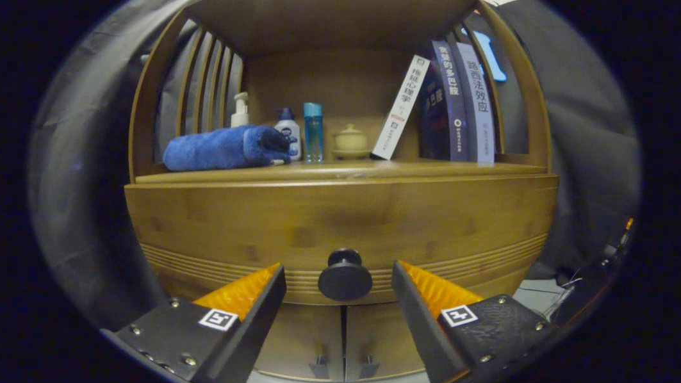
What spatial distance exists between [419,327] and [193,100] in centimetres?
45.7

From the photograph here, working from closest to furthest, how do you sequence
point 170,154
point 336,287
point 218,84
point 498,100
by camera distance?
point 336,287 < point 170,154 < point 498,100 < point 218,84

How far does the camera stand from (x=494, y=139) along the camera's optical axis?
26.9 centimetres

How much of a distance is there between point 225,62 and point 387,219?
0.529 metres

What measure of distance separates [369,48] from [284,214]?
1.895 feet

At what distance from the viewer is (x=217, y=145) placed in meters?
0.220

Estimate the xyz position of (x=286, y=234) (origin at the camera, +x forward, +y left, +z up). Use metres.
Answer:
(0.168, 0.045, -0.042)

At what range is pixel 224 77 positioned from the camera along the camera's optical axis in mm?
366

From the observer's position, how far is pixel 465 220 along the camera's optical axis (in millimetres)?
168

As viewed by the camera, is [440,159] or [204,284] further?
[440,159]

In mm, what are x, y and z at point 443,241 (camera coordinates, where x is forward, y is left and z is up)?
(172, -94, -53)

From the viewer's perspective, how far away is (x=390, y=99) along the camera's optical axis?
489 mm

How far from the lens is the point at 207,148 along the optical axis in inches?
8.66

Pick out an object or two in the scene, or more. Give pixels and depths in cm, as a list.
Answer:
- drawer (335, 223): 16.6 cm
- rolled blue towel (224, 148): 22.1 cm

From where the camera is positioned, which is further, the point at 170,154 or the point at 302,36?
the point at 302,36

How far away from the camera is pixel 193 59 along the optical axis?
0.233 m

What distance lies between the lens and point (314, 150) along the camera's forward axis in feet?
1.449

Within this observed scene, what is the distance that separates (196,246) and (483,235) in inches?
11.64
